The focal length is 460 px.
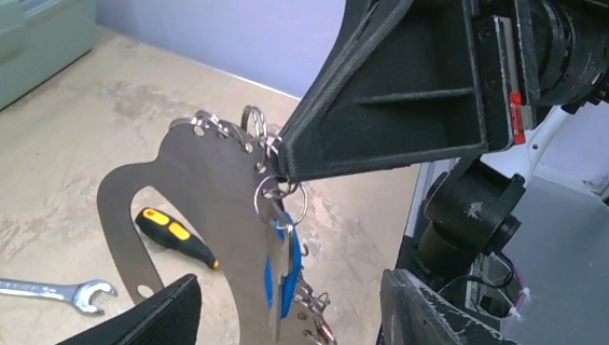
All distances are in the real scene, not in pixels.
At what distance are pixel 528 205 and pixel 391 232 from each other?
23.0 centimetres

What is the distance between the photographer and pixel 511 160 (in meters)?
0.43

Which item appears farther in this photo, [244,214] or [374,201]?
[374,201]

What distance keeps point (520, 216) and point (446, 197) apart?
0.26 metres

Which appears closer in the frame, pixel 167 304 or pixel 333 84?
pixel 167 304

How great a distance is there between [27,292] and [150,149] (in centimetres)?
23.3

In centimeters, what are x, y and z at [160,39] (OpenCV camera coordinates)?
(-25.2, -23.2, 83.7)

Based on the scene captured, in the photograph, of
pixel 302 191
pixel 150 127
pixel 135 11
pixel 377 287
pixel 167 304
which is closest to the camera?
pixel 167 304

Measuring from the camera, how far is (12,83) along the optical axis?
590mm

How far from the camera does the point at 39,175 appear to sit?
20.86 inches

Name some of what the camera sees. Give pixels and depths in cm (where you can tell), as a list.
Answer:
- blue key (281,268): 16.2 cm
- keyring (170,198)
- table (19,188): 51.1 cm

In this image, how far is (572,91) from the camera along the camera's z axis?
239 millimetres

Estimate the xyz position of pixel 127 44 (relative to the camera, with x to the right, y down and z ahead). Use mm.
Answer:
(-283, -204, 768)

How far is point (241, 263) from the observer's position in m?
0.17

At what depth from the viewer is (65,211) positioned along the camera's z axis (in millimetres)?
499

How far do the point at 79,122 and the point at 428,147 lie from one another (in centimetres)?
55.2

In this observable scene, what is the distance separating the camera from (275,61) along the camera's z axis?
78.3 centimetres

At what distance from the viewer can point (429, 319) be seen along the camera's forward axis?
0.10 meters
